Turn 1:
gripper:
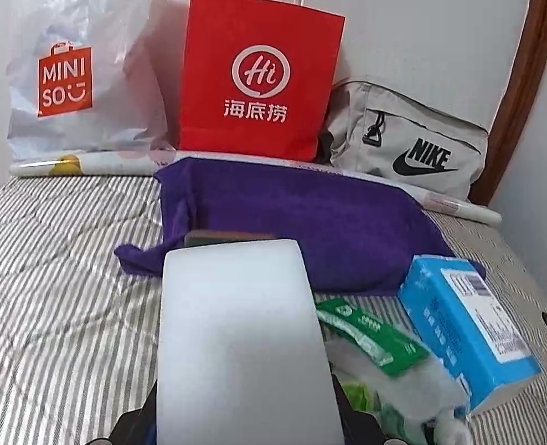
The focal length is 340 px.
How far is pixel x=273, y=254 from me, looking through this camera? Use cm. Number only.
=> 12.0
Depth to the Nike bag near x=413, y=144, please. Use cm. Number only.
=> 54.9
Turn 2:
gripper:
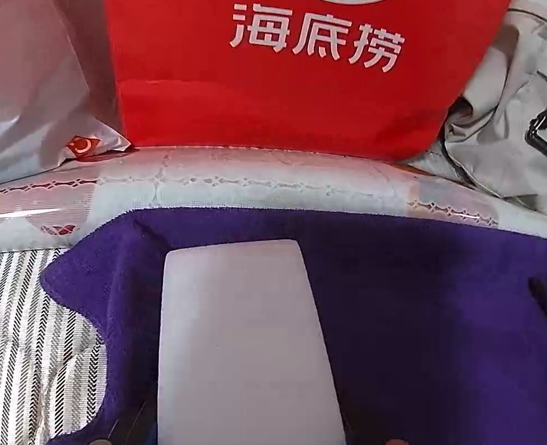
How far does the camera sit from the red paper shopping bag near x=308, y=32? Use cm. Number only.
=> 16.5
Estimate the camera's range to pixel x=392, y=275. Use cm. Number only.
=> 17.7
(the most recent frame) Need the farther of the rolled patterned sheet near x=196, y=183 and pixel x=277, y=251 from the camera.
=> rolled patterned sheet near x=196, y=183
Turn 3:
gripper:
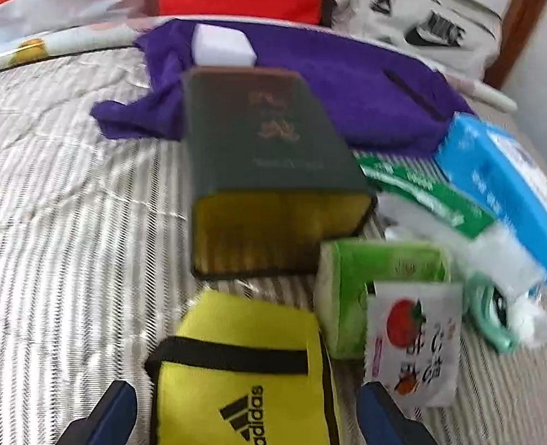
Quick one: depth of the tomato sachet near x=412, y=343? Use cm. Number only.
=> 14.1
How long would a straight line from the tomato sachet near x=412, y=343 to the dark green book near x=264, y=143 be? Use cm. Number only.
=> 11.1
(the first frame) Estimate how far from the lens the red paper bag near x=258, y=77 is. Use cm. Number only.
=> 48.6
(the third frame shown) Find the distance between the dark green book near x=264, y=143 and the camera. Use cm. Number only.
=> 14.5
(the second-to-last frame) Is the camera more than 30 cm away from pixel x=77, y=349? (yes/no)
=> no
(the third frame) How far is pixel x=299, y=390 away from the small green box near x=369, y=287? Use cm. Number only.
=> 5.2
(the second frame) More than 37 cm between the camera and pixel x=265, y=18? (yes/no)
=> no
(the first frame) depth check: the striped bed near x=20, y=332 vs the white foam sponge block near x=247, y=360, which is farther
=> striped bed
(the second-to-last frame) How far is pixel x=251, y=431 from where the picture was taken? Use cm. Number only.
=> 7.4
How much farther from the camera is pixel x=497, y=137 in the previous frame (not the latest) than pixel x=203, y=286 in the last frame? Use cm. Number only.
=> 6.6
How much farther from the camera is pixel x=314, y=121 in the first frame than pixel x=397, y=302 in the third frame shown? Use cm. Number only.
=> 39.7
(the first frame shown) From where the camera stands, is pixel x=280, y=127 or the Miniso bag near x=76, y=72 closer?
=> Miniso bag near x=76, y=72
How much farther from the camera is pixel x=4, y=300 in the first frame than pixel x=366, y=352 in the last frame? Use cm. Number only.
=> 10.3
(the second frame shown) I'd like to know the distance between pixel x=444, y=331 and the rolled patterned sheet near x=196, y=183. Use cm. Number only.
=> 15.7
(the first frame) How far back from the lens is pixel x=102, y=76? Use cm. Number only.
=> 38.1
